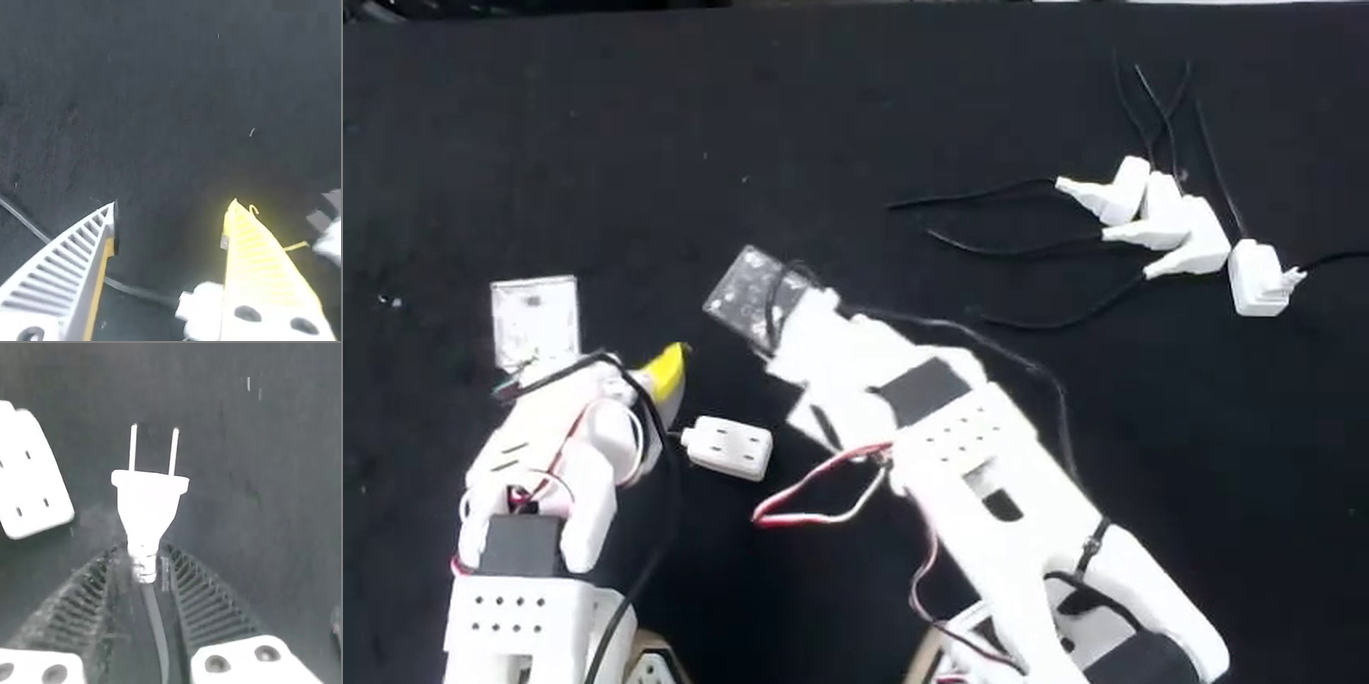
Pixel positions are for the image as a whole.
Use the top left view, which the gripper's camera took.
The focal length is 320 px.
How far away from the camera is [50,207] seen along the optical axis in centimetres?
18.5

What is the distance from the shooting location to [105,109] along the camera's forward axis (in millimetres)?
218

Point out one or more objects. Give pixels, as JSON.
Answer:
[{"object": "thin dark cord", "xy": [38, 231]}]

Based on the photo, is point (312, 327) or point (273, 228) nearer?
point (312, 327)

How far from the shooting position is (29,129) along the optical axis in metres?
0.201

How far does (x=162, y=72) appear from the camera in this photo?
239 millimetres

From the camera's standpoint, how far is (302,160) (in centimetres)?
23.0

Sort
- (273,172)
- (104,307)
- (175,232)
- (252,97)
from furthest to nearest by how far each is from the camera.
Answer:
(252,97) → (273,172) → (175,232) → (104,307)

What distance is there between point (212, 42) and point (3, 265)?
216 mm

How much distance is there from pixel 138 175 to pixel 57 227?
0.057 meters

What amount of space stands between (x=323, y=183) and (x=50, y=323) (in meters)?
0.204

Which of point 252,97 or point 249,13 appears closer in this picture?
point 252,97

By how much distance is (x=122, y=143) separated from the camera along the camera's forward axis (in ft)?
0.691

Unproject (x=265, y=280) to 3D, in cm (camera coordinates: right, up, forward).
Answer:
(2.5, -2.8, 8.6)

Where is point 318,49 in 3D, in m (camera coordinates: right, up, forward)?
(0.122, 0.100, 0.275)

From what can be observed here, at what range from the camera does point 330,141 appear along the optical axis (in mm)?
240

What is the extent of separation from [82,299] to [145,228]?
11.3 centimetres

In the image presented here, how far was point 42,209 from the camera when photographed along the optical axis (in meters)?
0.184
